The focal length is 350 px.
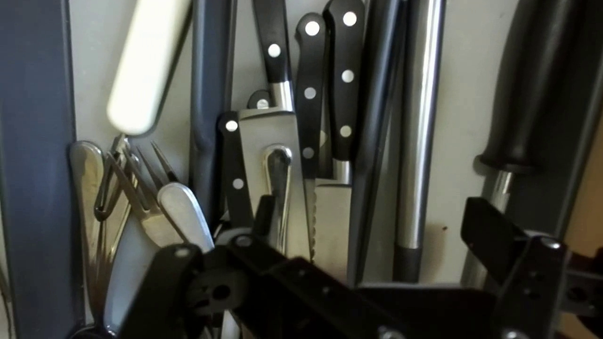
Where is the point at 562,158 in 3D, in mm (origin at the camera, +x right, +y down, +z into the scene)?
(149, -7, 199)

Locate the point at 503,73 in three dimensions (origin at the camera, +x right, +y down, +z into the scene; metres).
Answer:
(0.129, -0.063, 0.223)

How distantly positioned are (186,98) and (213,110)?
30 mm

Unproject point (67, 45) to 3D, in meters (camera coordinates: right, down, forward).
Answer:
(-0.160, -0.085, 0.233)

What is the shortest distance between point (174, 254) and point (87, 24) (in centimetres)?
20.4

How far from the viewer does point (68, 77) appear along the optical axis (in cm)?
23.9

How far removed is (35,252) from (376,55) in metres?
0.268

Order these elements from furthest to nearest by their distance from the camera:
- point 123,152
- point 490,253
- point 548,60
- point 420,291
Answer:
1. point 123,152
2. point 548,60
3. point 490,253
4. point 420,291

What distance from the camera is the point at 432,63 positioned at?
0.206 m

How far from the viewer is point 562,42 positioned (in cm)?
19.8

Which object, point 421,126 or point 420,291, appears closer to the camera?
point 420,291

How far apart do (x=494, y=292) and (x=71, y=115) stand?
1.036 ft

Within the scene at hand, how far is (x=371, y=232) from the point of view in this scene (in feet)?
0.838

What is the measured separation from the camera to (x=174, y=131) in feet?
0.801

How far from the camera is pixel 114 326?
278 mm

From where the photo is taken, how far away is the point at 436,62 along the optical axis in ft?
0.679

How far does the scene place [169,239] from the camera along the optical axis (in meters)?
0.255

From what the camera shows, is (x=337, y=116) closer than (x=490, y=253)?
No

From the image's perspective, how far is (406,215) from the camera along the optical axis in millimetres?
222

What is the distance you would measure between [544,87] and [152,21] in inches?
9.36

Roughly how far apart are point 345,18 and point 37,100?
0.669 feet

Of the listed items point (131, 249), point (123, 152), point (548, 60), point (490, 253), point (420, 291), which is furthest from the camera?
point (131, 249)
